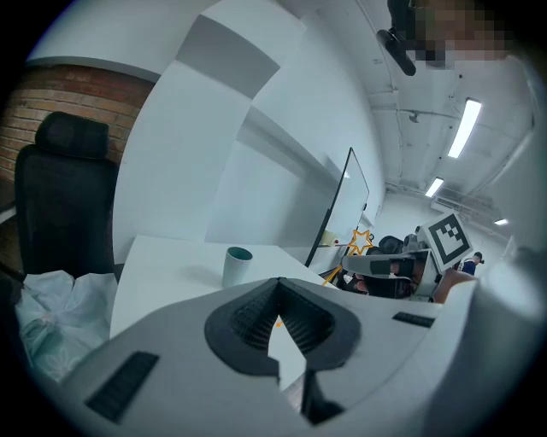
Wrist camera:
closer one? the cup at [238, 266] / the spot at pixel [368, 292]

The spot at pixel [368, 292].

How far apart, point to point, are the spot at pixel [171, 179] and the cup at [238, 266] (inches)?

Roughly 16 in.

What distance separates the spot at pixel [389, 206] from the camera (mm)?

Roughly 3695 mm.

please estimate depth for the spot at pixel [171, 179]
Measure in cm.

Roughly 41 cm.

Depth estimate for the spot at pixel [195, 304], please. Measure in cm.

Roughly 6 cm.

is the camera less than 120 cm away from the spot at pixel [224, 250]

Yes.

